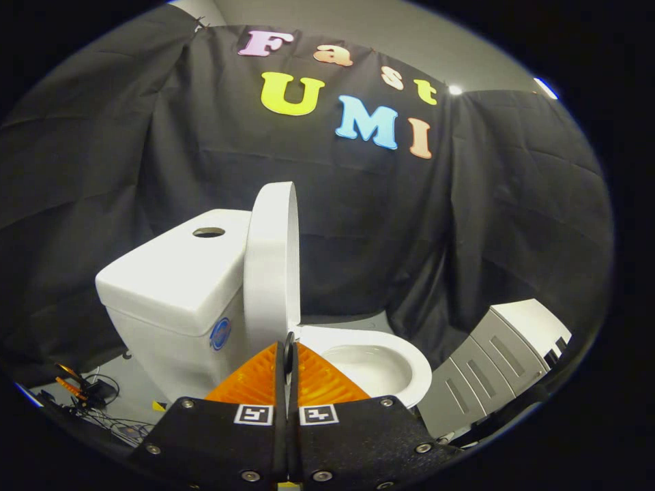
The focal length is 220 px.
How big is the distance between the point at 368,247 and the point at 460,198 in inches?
24.91

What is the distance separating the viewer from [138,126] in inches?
21.28

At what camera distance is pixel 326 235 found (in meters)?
1.049

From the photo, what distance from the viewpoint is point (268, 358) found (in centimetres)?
11.5

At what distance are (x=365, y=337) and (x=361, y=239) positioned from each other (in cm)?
67.0

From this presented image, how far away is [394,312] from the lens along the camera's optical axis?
124.7 centimetres

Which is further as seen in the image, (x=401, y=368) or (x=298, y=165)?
(x=298, y=165)

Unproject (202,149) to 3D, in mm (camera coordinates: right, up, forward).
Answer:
(-504, 476, 752)

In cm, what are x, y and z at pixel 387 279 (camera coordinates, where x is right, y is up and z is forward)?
(35.7, -22.5, 126.2)

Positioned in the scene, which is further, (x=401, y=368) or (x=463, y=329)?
(x=463, y=329)

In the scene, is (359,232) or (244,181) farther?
(359,232)

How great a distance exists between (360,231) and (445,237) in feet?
1.704

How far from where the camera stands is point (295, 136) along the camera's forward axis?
2.887ft

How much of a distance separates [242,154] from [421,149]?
97.8cm

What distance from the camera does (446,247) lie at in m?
1.148

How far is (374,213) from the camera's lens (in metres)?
1.102

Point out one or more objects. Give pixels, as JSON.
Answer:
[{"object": "white tank", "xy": [177, 279]}]

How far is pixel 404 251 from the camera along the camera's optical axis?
1.243 m
